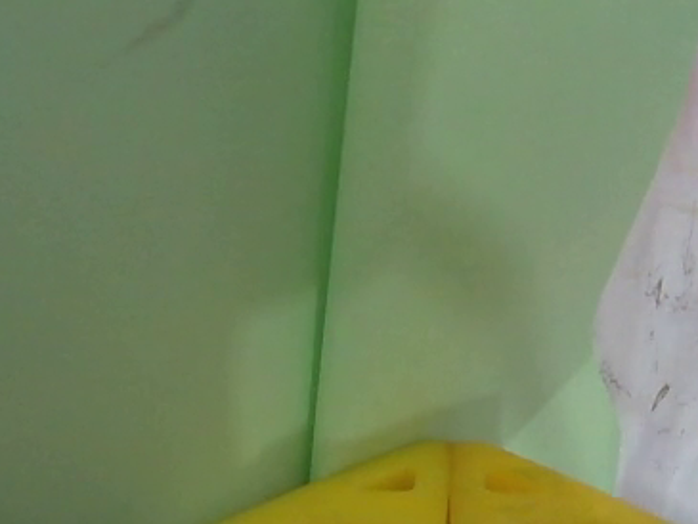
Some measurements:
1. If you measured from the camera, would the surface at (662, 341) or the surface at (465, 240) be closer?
The surface at (465, 240) sits closer.
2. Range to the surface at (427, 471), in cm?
Roughly 8.0 centimetres from the viewpoint.
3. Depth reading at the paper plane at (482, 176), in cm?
8.2 centimetres from the camera.
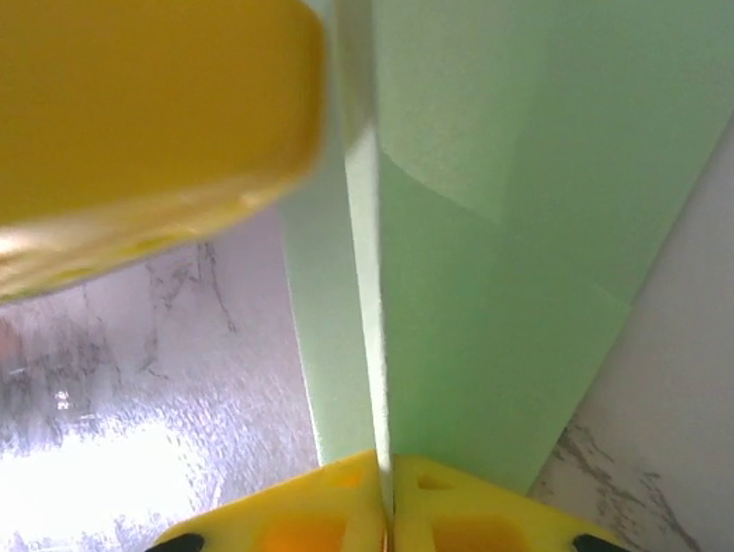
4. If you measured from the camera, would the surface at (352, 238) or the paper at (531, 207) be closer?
The paper at (531, 207) sits closer.
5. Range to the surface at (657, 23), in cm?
Roughly 6.8 centimetres from the viewpoint.
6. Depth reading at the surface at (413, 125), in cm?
9.1 centimetres from the camera.
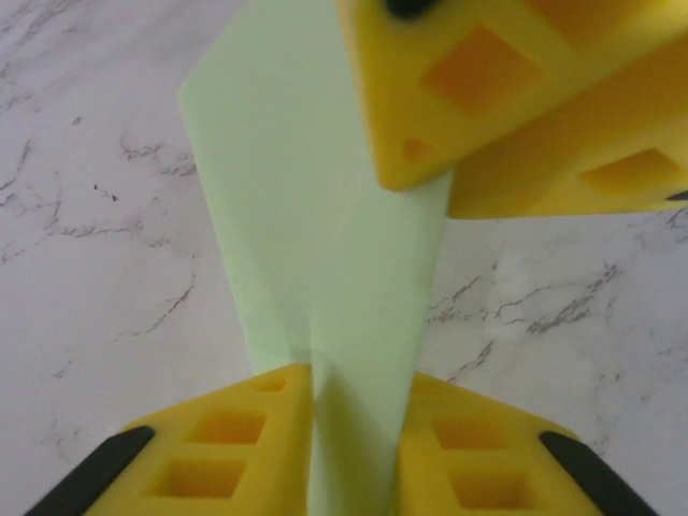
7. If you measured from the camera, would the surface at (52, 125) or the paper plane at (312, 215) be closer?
The paper plane at (312, 215) sits closer.
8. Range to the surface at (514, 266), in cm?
Roughly 11.6 centimetres from the viewpoint.
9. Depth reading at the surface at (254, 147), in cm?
12.3 centimetres from the camera.
